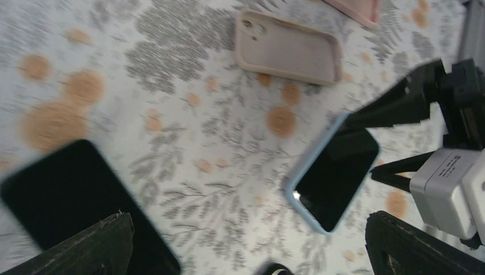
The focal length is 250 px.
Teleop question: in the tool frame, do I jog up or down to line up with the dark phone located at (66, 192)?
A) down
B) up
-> A
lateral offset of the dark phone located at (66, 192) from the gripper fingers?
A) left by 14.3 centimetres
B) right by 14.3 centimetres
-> A
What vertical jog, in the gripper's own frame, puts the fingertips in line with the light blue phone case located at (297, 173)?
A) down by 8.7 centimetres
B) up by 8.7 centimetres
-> A
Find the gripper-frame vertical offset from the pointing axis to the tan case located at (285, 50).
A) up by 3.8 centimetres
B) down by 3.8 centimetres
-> A
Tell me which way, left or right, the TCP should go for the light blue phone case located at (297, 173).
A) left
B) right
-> B
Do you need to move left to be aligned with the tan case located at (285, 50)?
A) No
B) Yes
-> A
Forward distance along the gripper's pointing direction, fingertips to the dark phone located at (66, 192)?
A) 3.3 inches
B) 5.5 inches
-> A
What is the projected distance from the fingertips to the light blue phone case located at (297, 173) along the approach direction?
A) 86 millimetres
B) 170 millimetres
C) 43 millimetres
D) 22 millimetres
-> B
